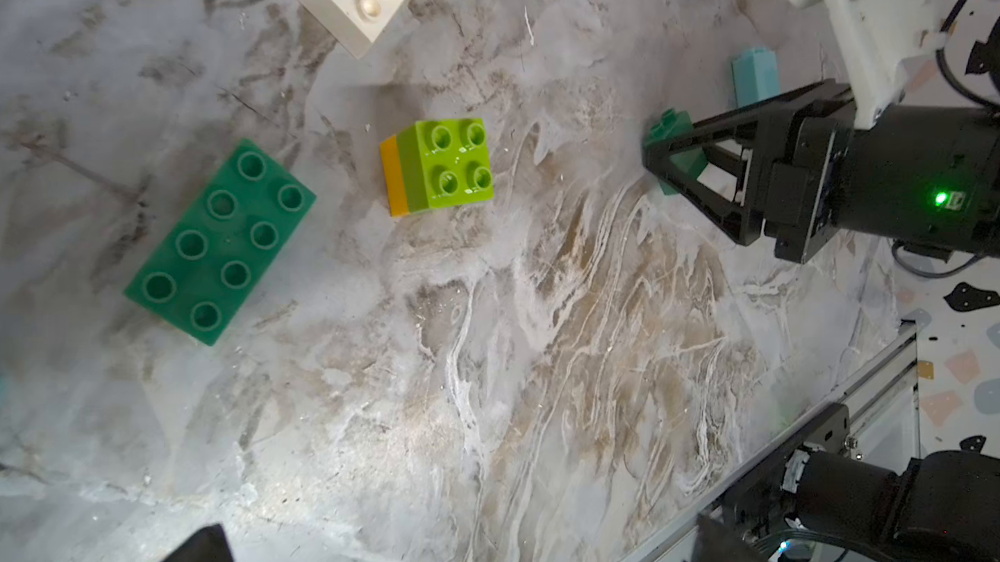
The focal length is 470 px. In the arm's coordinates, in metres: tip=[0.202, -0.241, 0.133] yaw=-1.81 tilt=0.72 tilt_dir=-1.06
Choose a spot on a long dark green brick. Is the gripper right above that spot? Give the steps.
Long dark green brick: pixel (219, 242)
Spot straight below the gripper: (306, 410)
Offset right in the image ≈ -0.034 m
Offset up in the image ≈ 0.064 m
Image right, in the arm's axes = (cos(yaw), sin(yaw)) = (cos(-1.81), sin(-1.81)) = (-0.237, -0.972)
Image up, in the arm's axes = (-sin(yaw), cos(yaw)) = (0.972, -0.237)
Move = offset right × image right + offset up × image up = -0.034 × (-0.237, -0.972) + 0.064 × (0.972, -0.237) = (0.070, 0.018) m
Goal = tip + move = (0.202, -0.241) + (0.070, 0.018) = (0.272, -0.223) m
Distance to move = √(0.070² + 0.018²) = 0.072 m
Lined up (within 0.02 m)? 0.072 ≥ 0.02, so no
